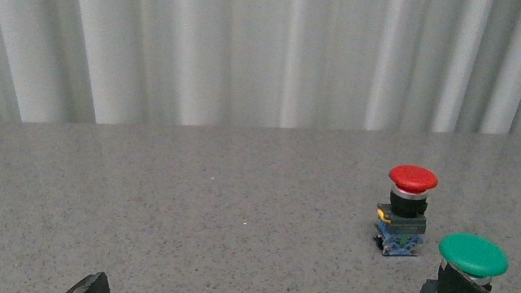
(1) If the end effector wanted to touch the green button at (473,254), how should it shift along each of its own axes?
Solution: Right: 142 millimetres, down: 87 millimetres and forward: 117 millimetres
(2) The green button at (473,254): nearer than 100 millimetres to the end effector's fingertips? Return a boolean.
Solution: False
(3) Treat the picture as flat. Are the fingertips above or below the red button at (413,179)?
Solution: Below
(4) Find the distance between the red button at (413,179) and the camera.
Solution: Roughly 328 millimetres
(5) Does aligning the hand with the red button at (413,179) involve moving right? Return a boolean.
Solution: True
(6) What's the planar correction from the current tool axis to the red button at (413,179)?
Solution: Right: 142 millimetres and down: 84 millimetres
